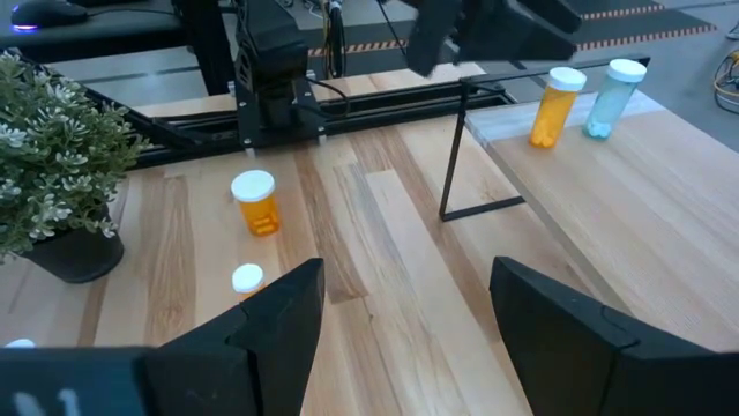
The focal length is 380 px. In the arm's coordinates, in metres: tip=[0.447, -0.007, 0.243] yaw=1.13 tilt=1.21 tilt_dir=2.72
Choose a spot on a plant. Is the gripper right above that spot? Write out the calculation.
Plant: at (52, 162)
Spot straight below the gripper: below the picture
Offset right in the picture: about -0.272 m
Offset up in the picture: about 0.175 m
Picture right, in the arm's axes = (cos(yaw), sin(yaw)) = (cos(1.13), sin(1.13)) = (0.427, 0.904)
Picture up, in the arm's axes = (-sin(yaw), cos(yaw)) = (-0.904, 0.427)
Move = offset right * picture right + offset up * picture up = -0.272 * (0.427, 0.904) + 0.175 * (-0.904, 0.427) = (-0.274, -0.171) m
New position = tip + move = (0.447, -0.007) + (-0.274, -0.171) = (0.173, -0.178) m
Distance to move = sqrt((-0.274)^2 + (-0.171)^2) = 0.323 m
Lined up (within 0.02 m)? 0.323 >= 0.02, so no
